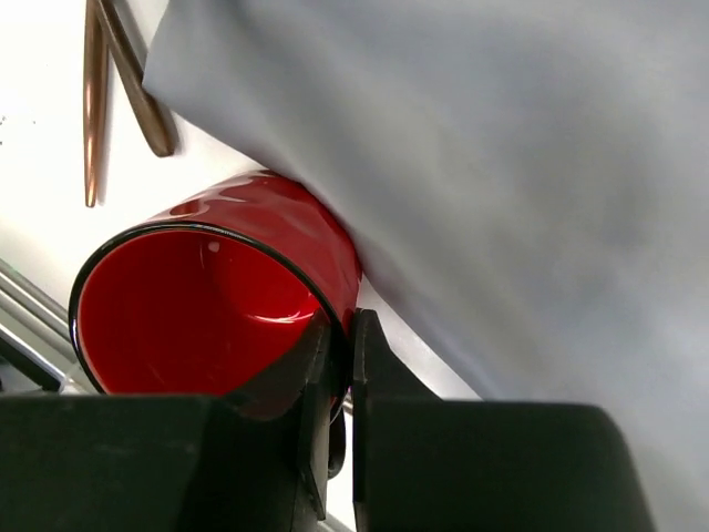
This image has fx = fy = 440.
Prompt: Quick one: pixel (503, 365) or pixel (593, 205), which is farther out from the camera?
Response: pixel (503, 365)

Prompt: Is it the case that pixel (618, 183) lies farther from the camera than the mug at (199, 299)? Write 1 for yes and 0 for no.
Response: 0

Prompt: In this picture, how far from the camera is the cloth at (499, 166), in inches? Digits only.
Response: 6.9

Prompt: Give me the direct distance from the cloth at (499, 166) to the mug at (199, 299). Measure in inches. Digits only.
Response: 5.5

Prompt: the depth at pixel (74, 205), in inches? Digits only.
Response: 9.2

